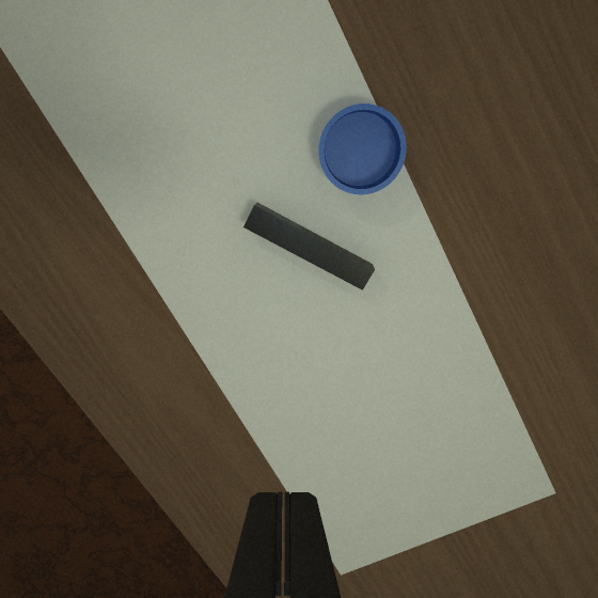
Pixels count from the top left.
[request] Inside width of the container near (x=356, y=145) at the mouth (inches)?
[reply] 2.3
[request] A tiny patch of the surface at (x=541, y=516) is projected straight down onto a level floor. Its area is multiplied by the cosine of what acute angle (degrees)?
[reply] 0
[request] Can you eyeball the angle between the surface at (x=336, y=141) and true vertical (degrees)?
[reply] 90
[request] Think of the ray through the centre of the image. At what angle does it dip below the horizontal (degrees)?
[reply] 72
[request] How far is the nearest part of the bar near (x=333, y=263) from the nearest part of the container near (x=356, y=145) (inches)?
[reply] 1.7
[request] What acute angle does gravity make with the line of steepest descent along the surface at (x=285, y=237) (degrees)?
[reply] 90
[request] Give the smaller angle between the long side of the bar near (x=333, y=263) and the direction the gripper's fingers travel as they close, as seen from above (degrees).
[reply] 27
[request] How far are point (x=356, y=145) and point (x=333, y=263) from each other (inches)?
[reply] 3.7
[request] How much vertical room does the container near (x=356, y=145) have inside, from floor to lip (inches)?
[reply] 0.9
